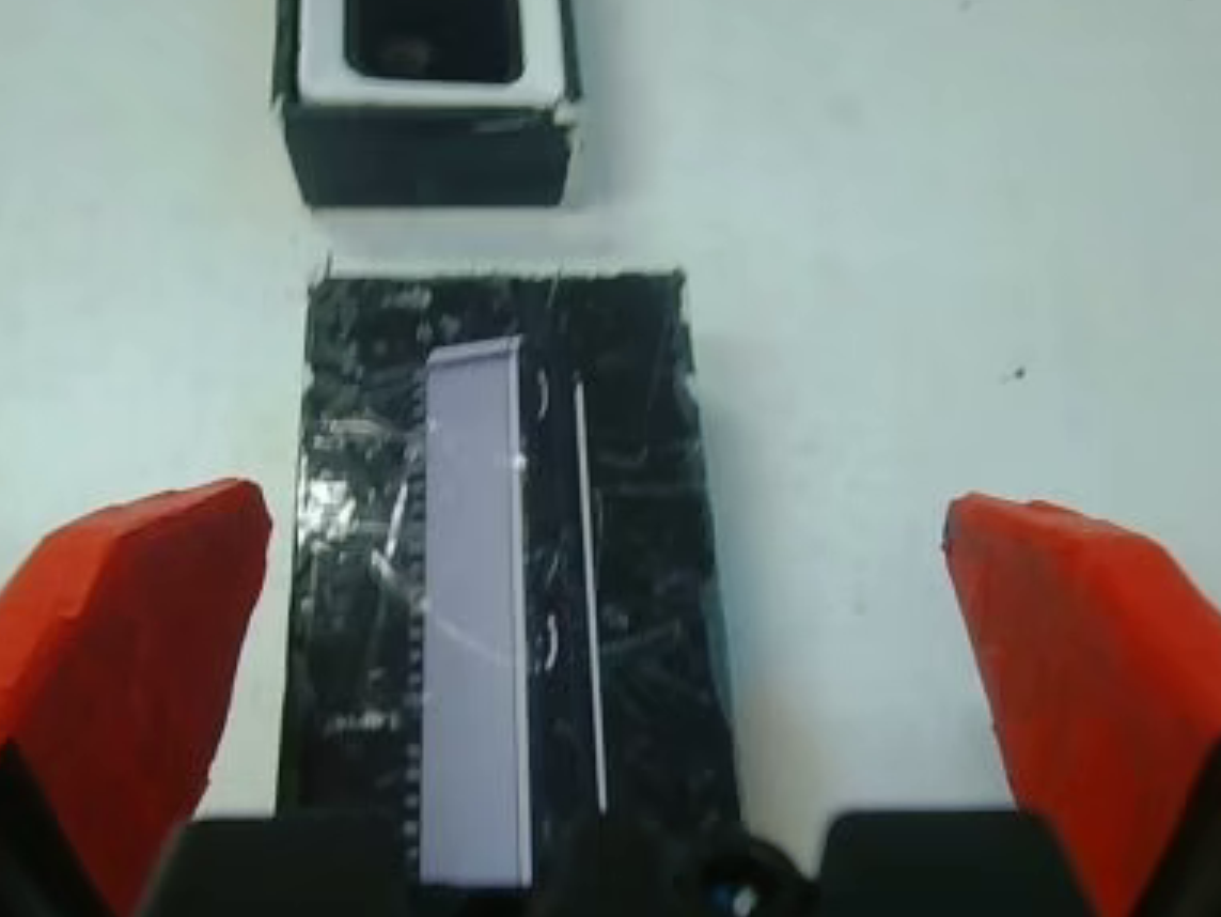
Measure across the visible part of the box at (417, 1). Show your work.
Physical size ≈ 4.9 cm
Edge pixels: (280, 1), (568, 1)
Apparent size = 568 - 280 = 288 px
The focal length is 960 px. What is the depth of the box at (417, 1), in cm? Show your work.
Depth = focal length · physical size / apparent size = 960 · 4.9 / 288 = 16.3 cm
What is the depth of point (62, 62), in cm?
18.7
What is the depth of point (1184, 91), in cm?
20.2
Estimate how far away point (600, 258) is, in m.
0.180
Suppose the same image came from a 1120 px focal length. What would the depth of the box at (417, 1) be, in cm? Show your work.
Depth = focal length · physical size / apparent size = 1120 · 4.9 / 288 = 19.1 cm
